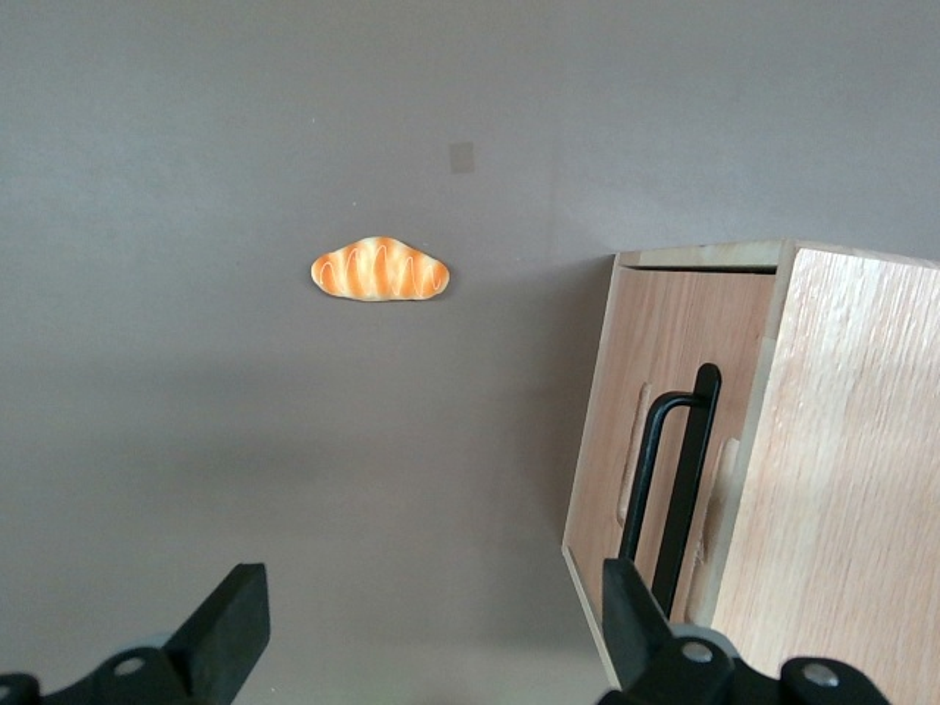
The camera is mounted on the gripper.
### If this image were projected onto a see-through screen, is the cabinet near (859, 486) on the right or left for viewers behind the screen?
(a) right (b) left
(b) left

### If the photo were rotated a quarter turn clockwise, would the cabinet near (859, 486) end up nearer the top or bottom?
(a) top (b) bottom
(b) bottom

